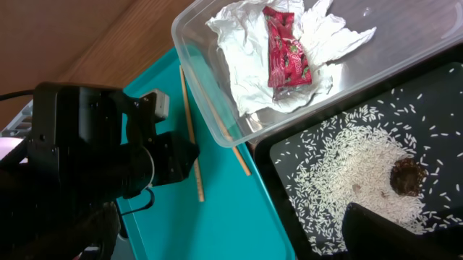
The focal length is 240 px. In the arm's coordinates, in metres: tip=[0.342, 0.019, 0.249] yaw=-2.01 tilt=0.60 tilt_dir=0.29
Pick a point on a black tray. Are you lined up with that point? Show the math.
Black tray: pixel (436, 66)
Where the gripper would land, going straight down: (306, 156)
Offset right in the image ≈ 0.142 m
Offset up in the image ≈ 0.110 m
Image right, in the arm's axes = (cos(yaw), sin(yaw)) = (cos(-2.01), sin(-2.01)) = (-0.425, -0.905)
Image up, in the arm's axes = (-sin(yaw), cos(yaw)) = (0.905, -0.425)
Move = offset right × image right + offset up × image up = 0.142 × (-0.425, -0.905) + 0.110 × (0.905, -0.425) = (0.039, -0.175) m
New position = tip + move = (0.342, 0.019) + (0.039, -0.175) = (0.381, -0.156) m
Distance to move = √(0.039² + (-0.175)²) = 0.179 m
Lined up (within 0.02 m)? 0.179 ≥ 0.02, so no
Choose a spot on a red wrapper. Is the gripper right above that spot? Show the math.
Red wrapper: pixel (288, 62)
Where the gripper would land, going straight down: (306, 156)
Offset right in the image ≈ -0.016 m
Offset up in the image ≈ 0.119 m
Image right, in the arm's axes = (cos(yaw), sin(yaw)) = (cos(-2.01), sin(-2.01)) = (-0.425, -0.905)
Image up, in the arm's axes = (-sin(yaw), cos(yaw)) = (0.905, -0.425)
Move = offset right × image right + offset up × image up = -0.016 × (-0.425, -0.905) + 0.119 × (0.905, -0.425) = (0.114, -0.036) m
New position = tip + move = (0.342, 0.019) + (0.114, -0.036) = (0.456, -0.017) m
Distance to move = √(0.114² + (-0.036)²) = 0.120 m
Lined up (within 0.02 m)? 0.120 ≥ 0.02, so no
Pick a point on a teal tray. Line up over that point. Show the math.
Teal tray: pixel (226, 227)
Where the gripper would land, going straight down: (306, 156)
Offset right in the image ≈ -0.123 m
Offset up in the image ≈ -0.122 m
Image right, in the arm's axes = (cos(yaw), sin(yaw)) = (cos(-2.01), sin(-2.01)) = (-0.425, -0.905)
Image up, in the arm's axes = (-sin(yaw), cos(yaw)) = (0.905, -0.425)
Move = offset right × image right + offset up × image up = -0.123 × (-0.425, -0.905) + (-0.122) × (0.905, -0.425) = (-0.058, 0.163) m
New position = tip + move = (0.342, 0.019) + (-0.058, 0.163) = (0.284, 0.182) m
Distance to move = √((-0.058)² + 0.163²) = 0.173 m
Lined up before moving (within 0.02 m)? 0.173 ≥ 0.02, so no
